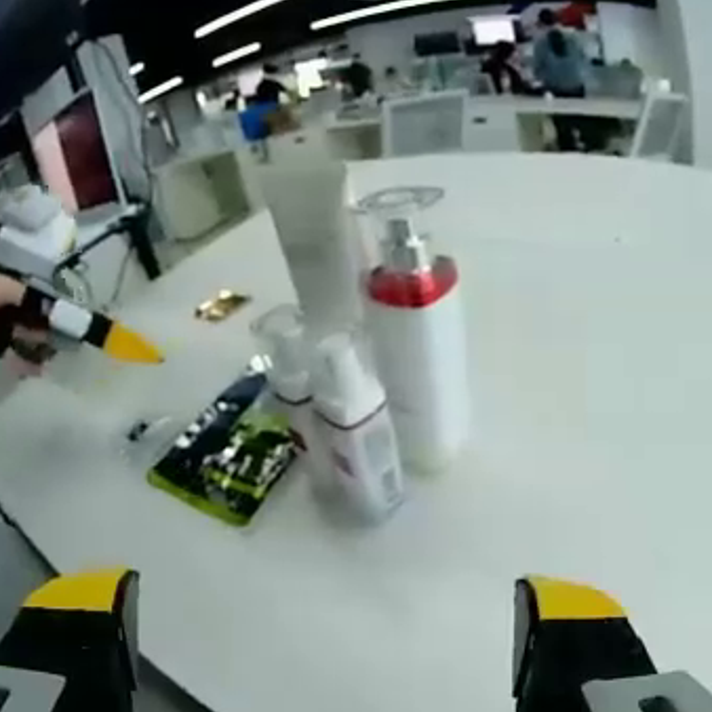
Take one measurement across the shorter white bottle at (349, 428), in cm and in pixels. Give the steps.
Physical span ≈ 3.6 cm
Edge pixels: (319, 436), (391, 418)
Apparent span = sqrt((391 - 319)^2 + (436 - 418)^2) = 74 px
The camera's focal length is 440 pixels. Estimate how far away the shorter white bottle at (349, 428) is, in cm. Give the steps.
Distance = focal length * physical span / apparent span = 440 * 3.6 / 74 = 21.4 cm
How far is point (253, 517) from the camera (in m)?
0.271
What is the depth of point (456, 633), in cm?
17.8
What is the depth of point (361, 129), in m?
2.364
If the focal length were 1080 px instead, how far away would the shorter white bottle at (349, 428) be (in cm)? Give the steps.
Distance = focal length * physical span / apparent span = 1080 * 3.6 / 74 = 52.5 cm
